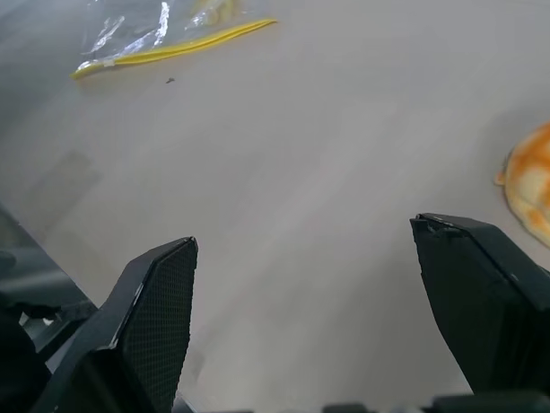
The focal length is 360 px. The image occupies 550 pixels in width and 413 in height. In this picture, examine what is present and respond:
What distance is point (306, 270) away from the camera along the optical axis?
0.20 meters

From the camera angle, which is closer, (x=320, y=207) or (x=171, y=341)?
(x=171, y=341)

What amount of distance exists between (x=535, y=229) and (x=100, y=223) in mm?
272

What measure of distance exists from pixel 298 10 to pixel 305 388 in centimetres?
33.9

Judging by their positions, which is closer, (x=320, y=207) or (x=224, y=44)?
(x=320, y=207)

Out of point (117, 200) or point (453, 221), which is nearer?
point (453, 221)

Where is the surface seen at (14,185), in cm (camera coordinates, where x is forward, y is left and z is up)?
(30.0, 22.3, 1.8)

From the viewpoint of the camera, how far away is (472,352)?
0.07 m

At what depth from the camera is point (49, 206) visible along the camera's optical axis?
0.911 feet

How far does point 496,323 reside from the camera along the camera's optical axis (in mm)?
64

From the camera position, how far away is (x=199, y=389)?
0.577 ft

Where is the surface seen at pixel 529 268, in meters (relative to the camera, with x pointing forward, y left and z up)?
(0.064, -0.046, -0.011)

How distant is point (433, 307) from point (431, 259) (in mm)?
12

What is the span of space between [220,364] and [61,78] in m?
0.36

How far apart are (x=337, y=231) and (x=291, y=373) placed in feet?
0.27

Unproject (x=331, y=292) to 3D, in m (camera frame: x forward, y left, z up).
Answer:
(0.190, -0.030, -0.046)

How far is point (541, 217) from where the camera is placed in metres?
0.18

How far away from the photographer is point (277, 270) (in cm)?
20.5

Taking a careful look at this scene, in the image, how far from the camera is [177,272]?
0.09m

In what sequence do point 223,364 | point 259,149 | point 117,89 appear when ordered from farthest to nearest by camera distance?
point 117,89, point 259,149, point 223,364

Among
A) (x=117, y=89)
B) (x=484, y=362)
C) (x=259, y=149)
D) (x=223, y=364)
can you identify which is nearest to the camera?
(x=484, y=362)

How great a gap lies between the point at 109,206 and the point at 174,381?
0.712ft

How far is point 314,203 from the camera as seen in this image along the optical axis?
0.23m
